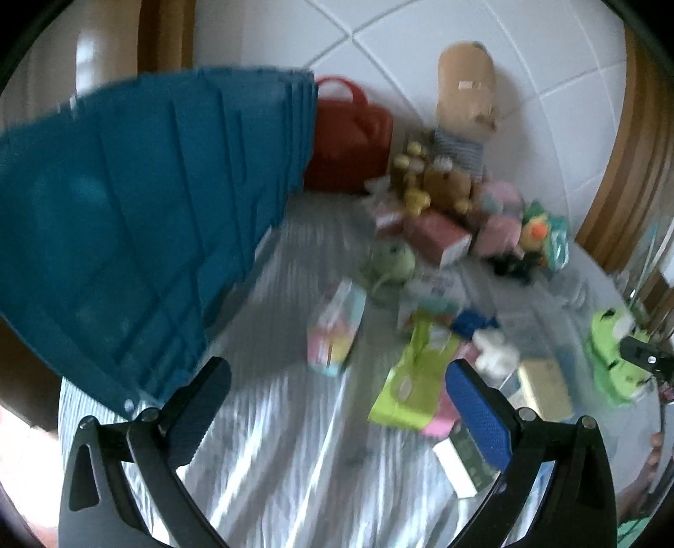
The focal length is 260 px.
Starting at the middle of the photo, does the path to the tall tan doll head towards or away from the left border? -> away from
Suppose the image is mirrored top-to-bottom; is the tall tan doll then positioned higher in it than the lime-green packet at 409,380? -> no
Sliding the camera sideways to centre the tall tan doll, which way should it move, left or right? -> right
